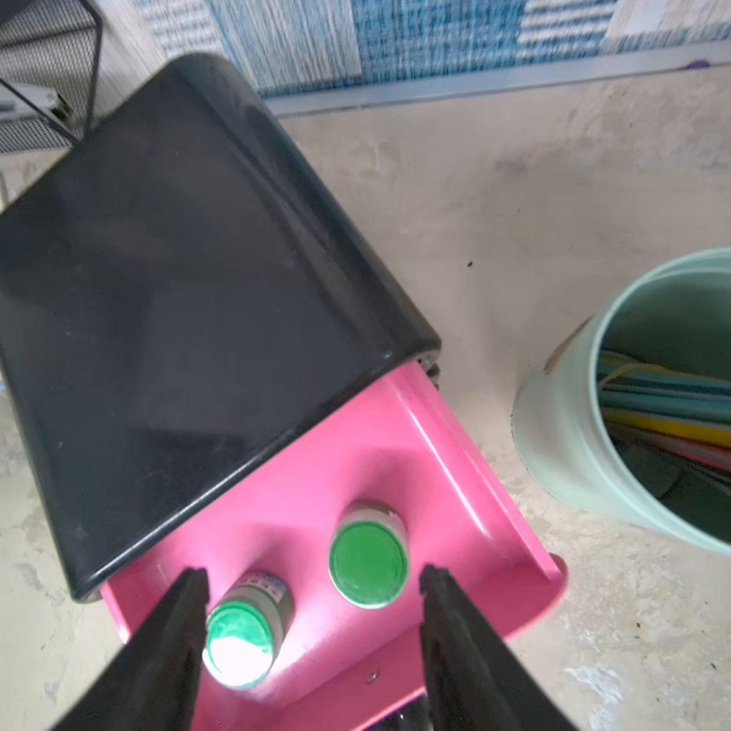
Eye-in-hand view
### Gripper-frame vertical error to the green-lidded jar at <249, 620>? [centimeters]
Down: 7.8 cm

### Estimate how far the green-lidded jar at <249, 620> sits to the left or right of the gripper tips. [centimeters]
Left: 2.8 cm

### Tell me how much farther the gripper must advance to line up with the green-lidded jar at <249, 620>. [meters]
About 0.045 m

